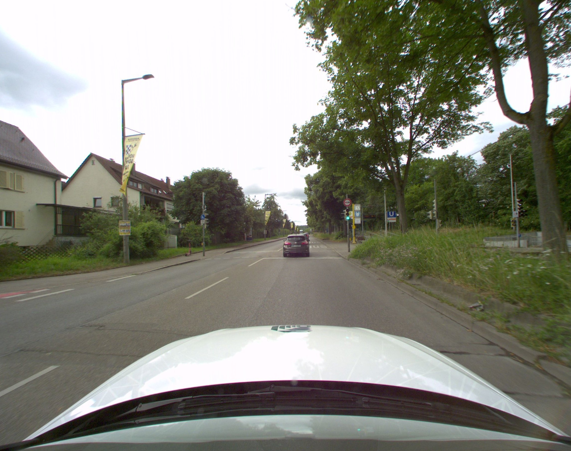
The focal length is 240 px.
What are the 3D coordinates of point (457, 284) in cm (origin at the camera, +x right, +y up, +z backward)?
(345, -118, -478)

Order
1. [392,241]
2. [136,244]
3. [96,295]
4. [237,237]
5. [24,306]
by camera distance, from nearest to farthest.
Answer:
[24,306]
[96,295]
[392,241]
[136,244]
[237,237]

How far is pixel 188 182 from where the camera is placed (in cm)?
2955

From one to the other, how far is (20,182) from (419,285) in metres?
28.0

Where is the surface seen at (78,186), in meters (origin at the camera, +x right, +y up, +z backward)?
(-26.42, 4.82, -31.28)

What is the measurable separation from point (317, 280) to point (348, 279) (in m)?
1.06

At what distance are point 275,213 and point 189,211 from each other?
142ft

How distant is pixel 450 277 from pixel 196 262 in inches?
552

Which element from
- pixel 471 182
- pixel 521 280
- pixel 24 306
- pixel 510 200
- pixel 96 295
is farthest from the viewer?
pixel 471 182

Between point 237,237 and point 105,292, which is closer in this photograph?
point 105,292

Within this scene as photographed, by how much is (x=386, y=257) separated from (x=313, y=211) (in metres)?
35.7

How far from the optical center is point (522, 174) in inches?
1081

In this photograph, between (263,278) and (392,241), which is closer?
(263,278)

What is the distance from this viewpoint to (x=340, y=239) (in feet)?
115

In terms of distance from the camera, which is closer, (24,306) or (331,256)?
(24,306)

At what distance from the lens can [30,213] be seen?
19878 mm

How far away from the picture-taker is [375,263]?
32.2ft

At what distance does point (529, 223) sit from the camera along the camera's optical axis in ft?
77.5

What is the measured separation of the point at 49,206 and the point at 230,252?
1584 centimetres

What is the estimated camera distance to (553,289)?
3.27m

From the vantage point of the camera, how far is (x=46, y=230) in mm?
21047

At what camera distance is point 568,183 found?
20467mm

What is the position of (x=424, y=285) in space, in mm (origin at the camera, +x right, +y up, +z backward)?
(3448, -1476, -5953)
